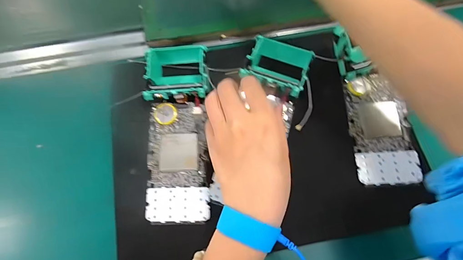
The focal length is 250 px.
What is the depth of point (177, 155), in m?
0.266
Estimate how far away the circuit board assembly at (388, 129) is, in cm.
28.5
